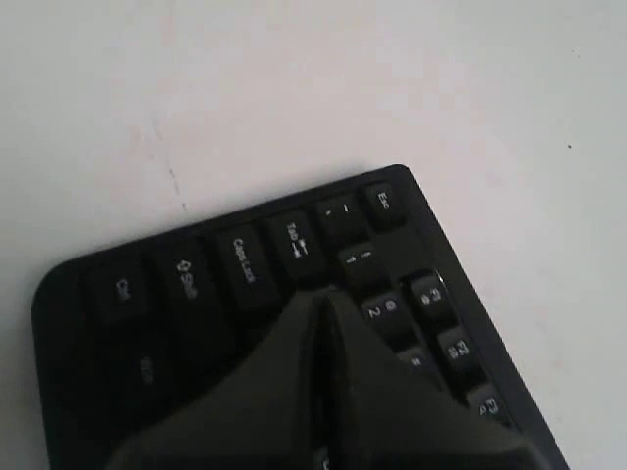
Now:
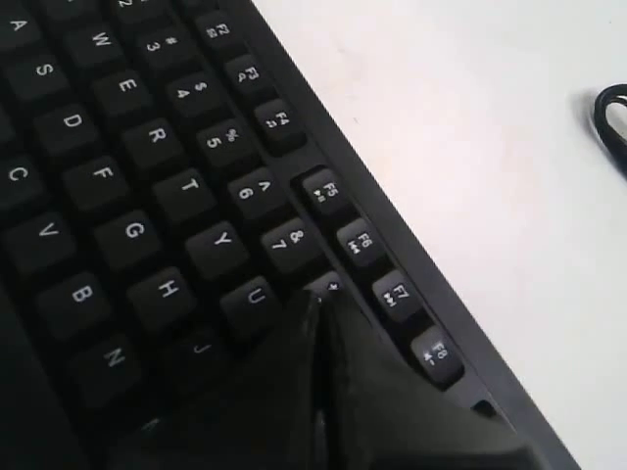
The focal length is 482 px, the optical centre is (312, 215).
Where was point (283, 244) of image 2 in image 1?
moved
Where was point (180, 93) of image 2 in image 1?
hidden
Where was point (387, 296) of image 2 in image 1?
moved
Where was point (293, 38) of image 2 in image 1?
[495, 312]
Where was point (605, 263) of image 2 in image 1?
out of view
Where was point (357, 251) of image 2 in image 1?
moved
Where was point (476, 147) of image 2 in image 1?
out of view
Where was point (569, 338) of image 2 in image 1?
out of view
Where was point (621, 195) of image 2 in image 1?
out of view
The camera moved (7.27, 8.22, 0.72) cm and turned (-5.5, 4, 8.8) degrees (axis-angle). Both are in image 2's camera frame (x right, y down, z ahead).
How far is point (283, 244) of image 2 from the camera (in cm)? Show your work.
In image 1: it moved, so can't triangulate
Estimated depth ~ 14.0 cm
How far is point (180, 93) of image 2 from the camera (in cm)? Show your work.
In image 1: hidden, so can't triangulate
Estimated depth ~ 15.0 cm
